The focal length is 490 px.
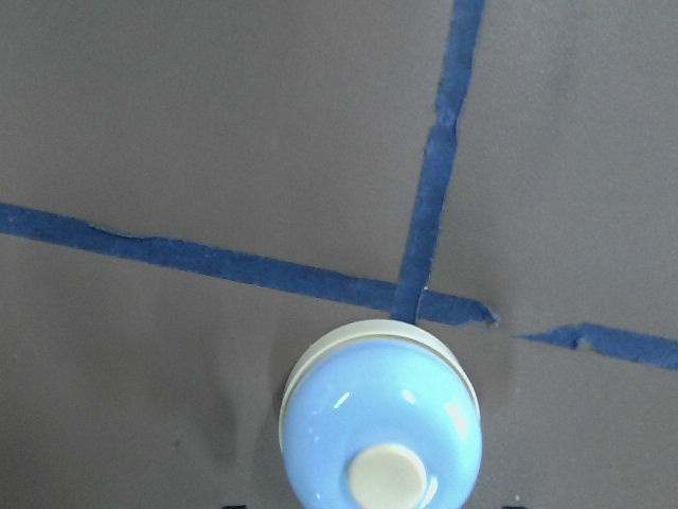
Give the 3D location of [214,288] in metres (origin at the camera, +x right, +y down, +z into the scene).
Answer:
(-0.041, 0.010, 0.164)

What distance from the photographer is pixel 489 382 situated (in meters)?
0.166

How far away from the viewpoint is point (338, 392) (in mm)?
135

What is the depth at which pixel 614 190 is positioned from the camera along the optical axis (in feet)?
0.528

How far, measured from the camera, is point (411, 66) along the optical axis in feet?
0.517

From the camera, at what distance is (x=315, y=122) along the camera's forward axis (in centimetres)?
15.9

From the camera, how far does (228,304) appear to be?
0.539 feet

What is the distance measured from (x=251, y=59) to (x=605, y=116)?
11.5cm

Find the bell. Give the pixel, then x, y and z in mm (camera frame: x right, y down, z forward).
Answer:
(378, 425), at (10, 44, 129)

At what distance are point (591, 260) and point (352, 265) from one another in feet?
0.260

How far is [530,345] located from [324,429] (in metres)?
0.077

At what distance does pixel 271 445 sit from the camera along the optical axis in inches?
6.63

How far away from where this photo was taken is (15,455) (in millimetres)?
169

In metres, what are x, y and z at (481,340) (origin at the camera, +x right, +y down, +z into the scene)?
(0.048, 0.028, 0.165)

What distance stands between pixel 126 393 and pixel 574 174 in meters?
0.166
